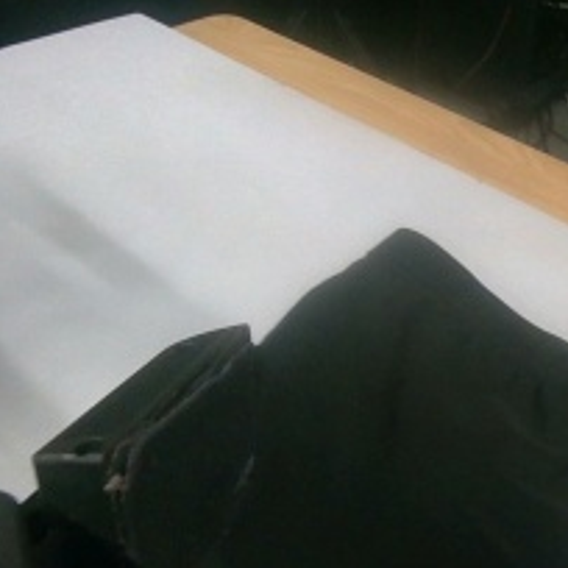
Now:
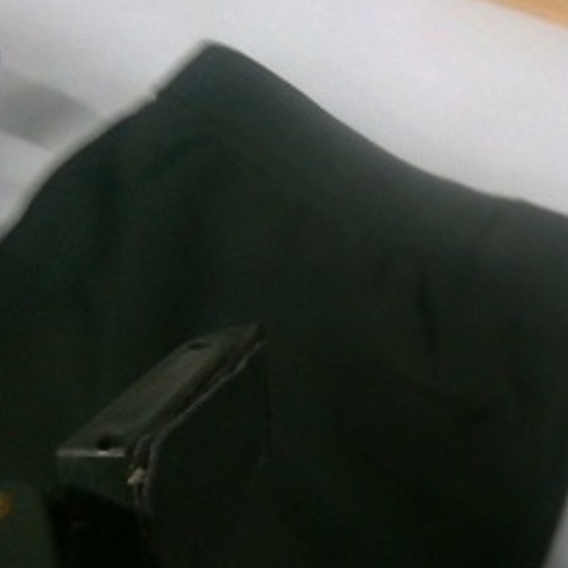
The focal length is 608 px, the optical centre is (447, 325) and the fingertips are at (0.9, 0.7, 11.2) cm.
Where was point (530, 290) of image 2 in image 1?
out of view
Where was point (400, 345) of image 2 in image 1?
[524, 426]
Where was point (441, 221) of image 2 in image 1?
[550, 357]
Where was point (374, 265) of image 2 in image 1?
[509, 378]
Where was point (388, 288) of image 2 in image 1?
[517, 392]
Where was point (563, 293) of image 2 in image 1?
out of view
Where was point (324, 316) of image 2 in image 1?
[478, 404]
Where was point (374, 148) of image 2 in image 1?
[508, 308]
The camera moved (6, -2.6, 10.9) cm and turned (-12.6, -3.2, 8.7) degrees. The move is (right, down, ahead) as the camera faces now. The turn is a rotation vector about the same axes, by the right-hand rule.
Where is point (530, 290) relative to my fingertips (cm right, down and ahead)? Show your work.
Same point in image 1: out of view, so can't triangulate
Depth ≈ 14.3 cm
Right of the camera = (x - centre x) × depth / focal length = (530 - 447) × 14.3 / 608 = 2.0 cm
Down from the camera = (y - centre y) × depth / focal length = (290 - 325) × 14.3 / 608 = -0.8 cm
Offset = (right, down, depth) - fingertips = (2.0, -0.8, 14.3) - (0.9, 0.7, 11.2) = (1.1, -1.5, 3.1) cm
Would closing now pinch that exact spot? no
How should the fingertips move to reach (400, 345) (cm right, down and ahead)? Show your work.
Same point in image 1: (524, 426)
Lens distortion: small
Corrected for the turn = (524, 426) rotated by (12.6, 3.2, -8.7) degrees = (562, 277)
Parallax in x = 562 - 400 = 162 px
Pixels from centre = 562 - 447 = 115 px
Depth = (focal length × move right - pixels from centre × move ahead) / parallax = (608 × 6 - 115 × 10.9) / 162 = (3648 - 1253.5) / 162 = 2394.5 / 162 = 14.8 cm
Right of the camera = (x - centre x) × depth / focal length = (400 - 447) × 14.8 / 608 = -1.1 cm
Down from the camera = (y - centre y) × depth / focal length = (345 - 325) × 14.8 / 608 = 0.5 cm
Offset = (right, down, depth) - fingertips = (-1.1, 0.5, 14.8) - (0.9, 0.7, 11.2) = (-2.0, -0.2, 3.6) cm
Would closing now pinch that exact spot? no
